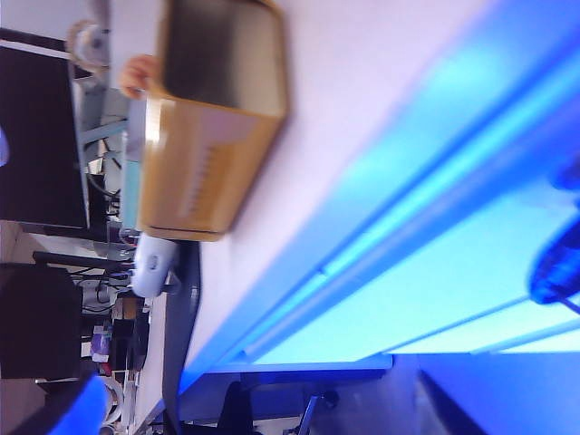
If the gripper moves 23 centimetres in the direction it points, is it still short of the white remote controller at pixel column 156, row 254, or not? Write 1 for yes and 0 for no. 1
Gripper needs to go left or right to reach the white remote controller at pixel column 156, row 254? Left.
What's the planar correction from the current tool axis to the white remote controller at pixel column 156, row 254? 14.9 centimetres left, then 19.0 centimetres down.
